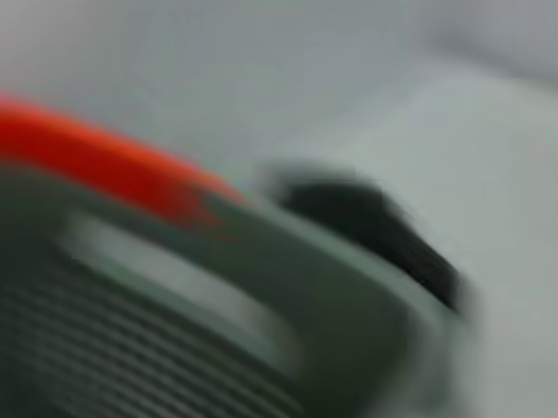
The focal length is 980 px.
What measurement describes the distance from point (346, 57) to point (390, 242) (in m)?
0.334

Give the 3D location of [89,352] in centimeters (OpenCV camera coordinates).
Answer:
(-8.3, 6.3, 42.7)

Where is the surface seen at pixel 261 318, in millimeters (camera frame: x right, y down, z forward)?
(-7, 43, 390)

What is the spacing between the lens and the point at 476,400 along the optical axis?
54.3cm

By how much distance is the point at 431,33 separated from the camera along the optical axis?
896 mm

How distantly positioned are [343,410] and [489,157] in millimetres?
437

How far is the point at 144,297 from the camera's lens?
397 millimetres

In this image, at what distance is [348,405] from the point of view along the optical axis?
34.6cm

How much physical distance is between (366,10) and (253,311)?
42.2 centimetres

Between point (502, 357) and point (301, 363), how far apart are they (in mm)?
248

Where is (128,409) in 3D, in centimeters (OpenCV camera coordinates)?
(-6.7, 8.9, 43.2)

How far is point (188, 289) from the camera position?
0.399 m

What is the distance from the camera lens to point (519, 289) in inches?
24.71

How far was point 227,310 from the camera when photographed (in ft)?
1.288

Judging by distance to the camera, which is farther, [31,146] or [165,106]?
[165,106]

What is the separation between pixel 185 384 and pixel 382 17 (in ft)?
1.509

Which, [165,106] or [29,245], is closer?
[29,245]

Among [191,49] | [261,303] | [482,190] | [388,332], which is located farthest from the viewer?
[482,190]

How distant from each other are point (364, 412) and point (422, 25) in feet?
1.936

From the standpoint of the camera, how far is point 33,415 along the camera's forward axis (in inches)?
18.49

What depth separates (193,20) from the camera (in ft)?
1.852

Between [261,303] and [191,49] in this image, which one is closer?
[261,303]

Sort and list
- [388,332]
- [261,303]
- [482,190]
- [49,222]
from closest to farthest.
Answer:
[388,332] < [261,303] < [49,222] < [482,190]
